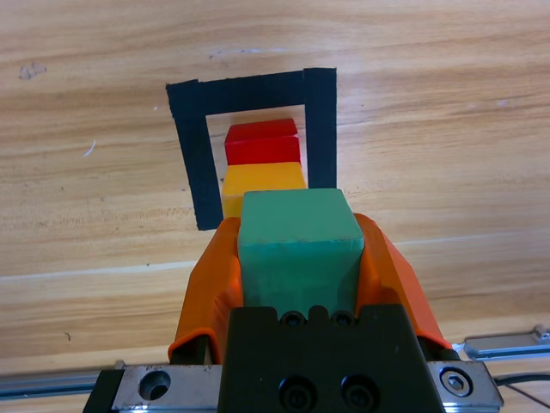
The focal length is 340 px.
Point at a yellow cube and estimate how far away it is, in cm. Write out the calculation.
Position in the image: (254, 176)
Opposite edges: (222, 191), (305, 185)
Span in pixels = sqrt((305 - 222)**2 + (191 - 185)**2) = 83 px
Physical span ~ 3.8 cm
Distance = focal length * physical span / span in pixels = 340 * 3.8 / 83 = 15.6 cm
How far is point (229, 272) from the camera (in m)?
0.106
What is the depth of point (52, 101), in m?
0.205
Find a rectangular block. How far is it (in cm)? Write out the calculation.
Position in the image: (301, 237)
Opposite edges: (239, 255), (362, 249)
Span in pixels = sqrt((362 - 239)**2 + (255 - 249)**2) = 123 px
Physical span ~ 4.1 cm
Distance = focal length * physical span / span in pixels = 340 * 4.1 / 123 = 11.3 cm
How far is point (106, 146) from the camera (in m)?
0.219
